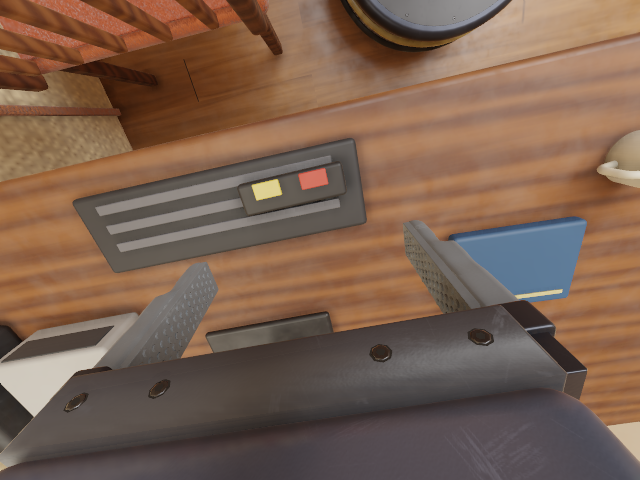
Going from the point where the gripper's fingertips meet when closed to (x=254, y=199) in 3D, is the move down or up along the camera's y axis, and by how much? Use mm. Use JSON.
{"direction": "up", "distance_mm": 71}

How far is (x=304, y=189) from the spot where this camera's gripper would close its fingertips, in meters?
0.260

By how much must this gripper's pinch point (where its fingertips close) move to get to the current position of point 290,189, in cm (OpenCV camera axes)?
(-3.6, -8.5, 24.9)

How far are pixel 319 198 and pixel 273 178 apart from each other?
0.074m

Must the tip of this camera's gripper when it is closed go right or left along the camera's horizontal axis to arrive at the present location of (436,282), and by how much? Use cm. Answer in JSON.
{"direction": "right", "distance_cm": 5.4}

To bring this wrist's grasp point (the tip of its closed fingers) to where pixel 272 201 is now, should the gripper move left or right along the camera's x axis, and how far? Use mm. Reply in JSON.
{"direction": "left", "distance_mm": 64}

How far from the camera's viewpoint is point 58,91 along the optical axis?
0.785 metres

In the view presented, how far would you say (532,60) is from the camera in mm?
379

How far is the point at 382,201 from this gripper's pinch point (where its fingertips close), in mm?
330

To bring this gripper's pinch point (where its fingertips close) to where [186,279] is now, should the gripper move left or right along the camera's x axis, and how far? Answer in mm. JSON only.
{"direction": "left", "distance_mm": 60}

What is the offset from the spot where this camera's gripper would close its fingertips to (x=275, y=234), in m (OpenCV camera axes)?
(-0.067, -0.019, 0.304)

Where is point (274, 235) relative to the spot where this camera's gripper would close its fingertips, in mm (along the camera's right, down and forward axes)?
(-69, -18, 305)

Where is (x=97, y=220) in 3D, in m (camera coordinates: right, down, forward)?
(-0.362, -0.032, 0.445)

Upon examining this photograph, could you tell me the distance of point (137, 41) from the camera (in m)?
0.581

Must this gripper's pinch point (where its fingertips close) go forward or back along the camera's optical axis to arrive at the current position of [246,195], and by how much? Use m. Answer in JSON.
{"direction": "forward", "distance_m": 0.252}

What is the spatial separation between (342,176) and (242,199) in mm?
153

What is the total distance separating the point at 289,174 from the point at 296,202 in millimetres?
42

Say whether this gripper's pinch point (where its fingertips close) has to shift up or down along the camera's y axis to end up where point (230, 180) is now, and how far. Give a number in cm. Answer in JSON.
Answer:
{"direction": "up", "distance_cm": 10.1}

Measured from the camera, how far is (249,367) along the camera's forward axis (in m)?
0.062

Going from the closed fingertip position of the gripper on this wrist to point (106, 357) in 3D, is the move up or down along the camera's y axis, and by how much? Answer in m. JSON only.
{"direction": "down", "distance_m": 0.031}
